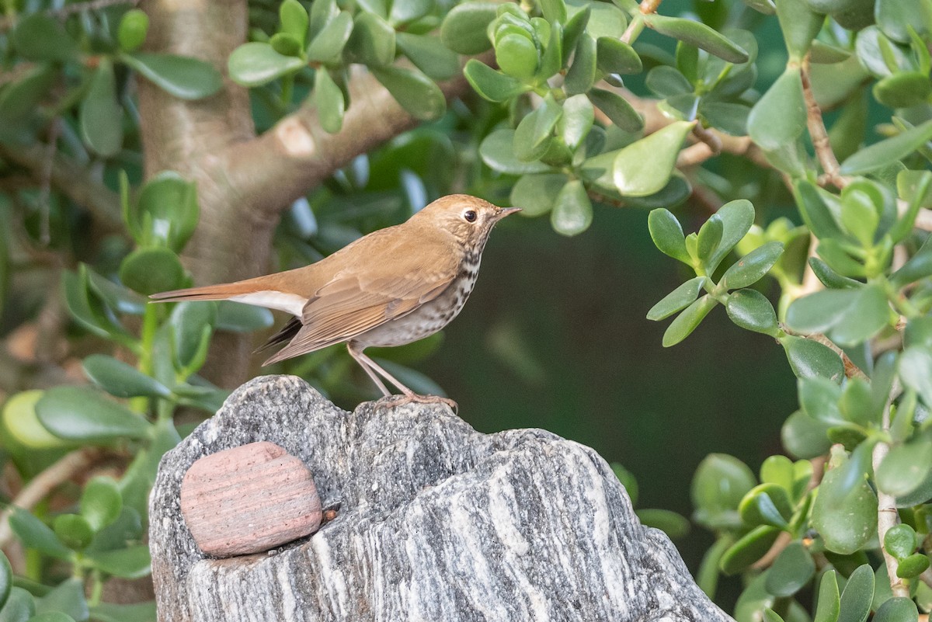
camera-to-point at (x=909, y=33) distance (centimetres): 48
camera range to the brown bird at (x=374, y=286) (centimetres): 66
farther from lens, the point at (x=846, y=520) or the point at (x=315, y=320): point at (x=315, y=320)
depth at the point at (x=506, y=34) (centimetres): 51
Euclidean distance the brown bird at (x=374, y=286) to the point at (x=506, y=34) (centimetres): 19
